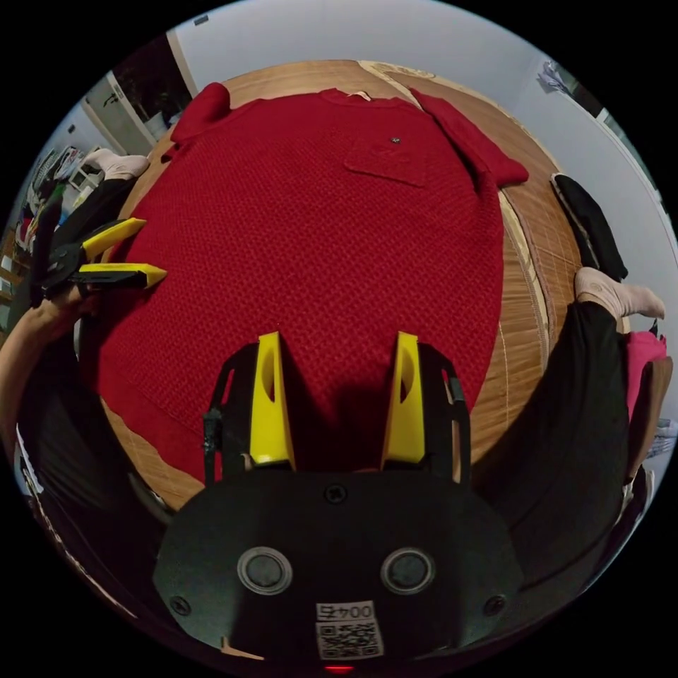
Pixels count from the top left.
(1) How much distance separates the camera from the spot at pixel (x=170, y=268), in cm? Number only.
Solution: 18.8
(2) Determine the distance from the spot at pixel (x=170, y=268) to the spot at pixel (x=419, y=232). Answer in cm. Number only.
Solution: 31.4
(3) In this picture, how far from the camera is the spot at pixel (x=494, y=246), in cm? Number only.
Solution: 18.3
